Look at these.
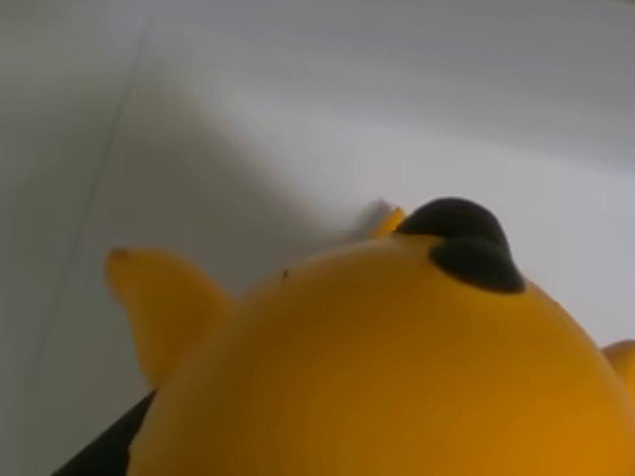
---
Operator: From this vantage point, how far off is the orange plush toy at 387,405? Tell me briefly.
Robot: About 0.065 m from the camera.
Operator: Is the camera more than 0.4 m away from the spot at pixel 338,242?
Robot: No
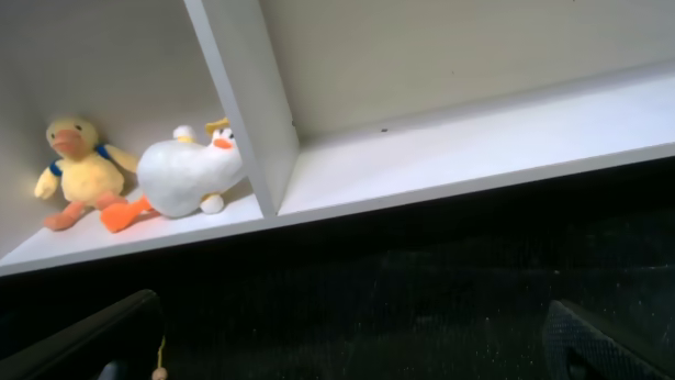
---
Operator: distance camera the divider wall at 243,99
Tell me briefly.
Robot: The camera is 0.287 m from the divider wall at 243,99.
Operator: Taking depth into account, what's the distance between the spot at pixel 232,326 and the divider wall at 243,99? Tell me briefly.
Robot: Somewhere around 0.211 m.
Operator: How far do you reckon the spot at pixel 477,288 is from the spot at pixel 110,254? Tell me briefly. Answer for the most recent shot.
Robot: Just about 0.346 m.
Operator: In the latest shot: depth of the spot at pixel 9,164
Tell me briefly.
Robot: Roughly 0.394 m.
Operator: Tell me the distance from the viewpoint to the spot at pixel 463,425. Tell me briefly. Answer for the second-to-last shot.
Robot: The spot at pixel 463,425 sits about 0.065 m away.
